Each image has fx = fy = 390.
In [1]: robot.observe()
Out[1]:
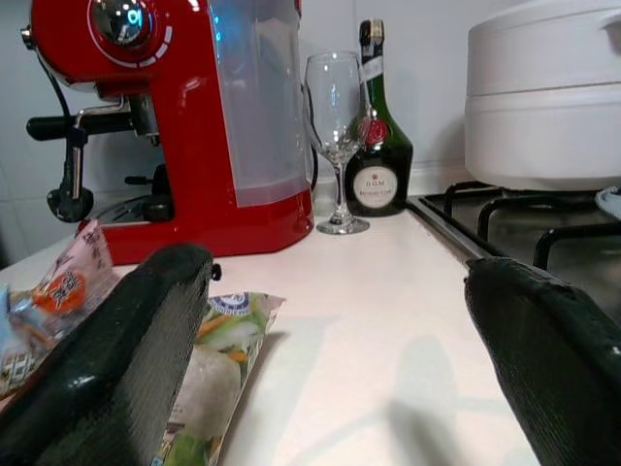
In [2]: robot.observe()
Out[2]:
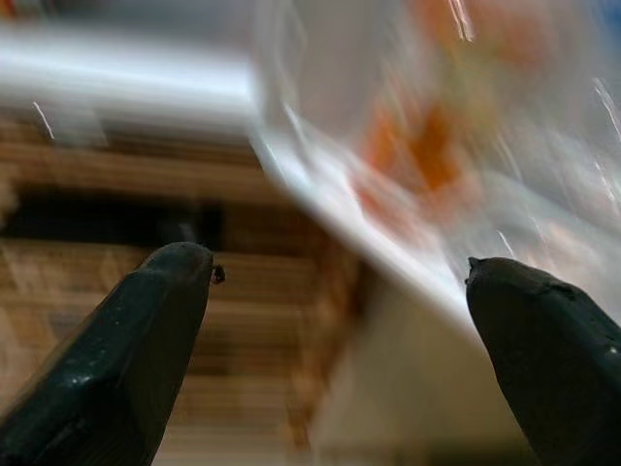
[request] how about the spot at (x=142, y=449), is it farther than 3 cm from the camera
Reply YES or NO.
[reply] YES
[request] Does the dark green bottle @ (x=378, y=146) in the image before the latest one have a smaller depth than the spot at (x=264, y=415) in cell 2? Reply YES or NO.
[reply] YES
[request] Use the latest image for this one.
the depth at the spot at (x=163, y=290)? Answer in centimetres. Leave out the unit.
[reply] 7.0
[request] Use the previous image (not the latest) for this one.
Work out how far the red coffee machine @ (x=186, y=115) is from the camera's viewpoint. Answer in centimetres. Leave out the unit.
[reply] 37.4
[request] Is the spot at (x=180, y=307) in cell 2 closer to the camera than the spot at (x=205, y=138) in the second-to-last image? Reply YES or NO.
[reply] YES
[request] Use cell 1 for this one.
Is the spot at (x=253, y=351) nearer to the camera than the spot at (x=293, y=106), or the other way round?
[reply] spot at (x=253, y=351)
